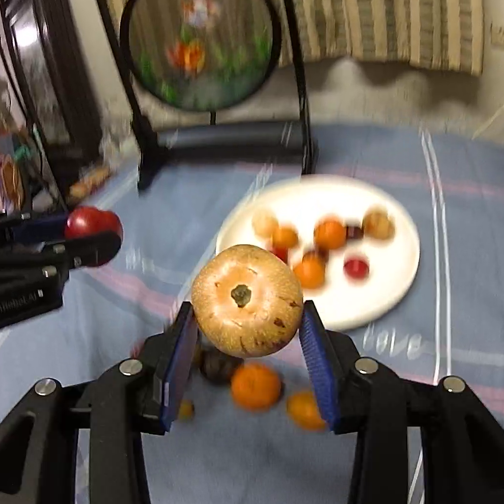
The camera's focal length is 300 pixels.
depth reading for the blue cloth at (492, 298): 10.4 inches.
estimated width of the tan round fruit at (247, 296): 1.6 inches.
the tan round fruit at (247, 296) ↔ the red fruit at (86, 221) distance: 5.0 inches.
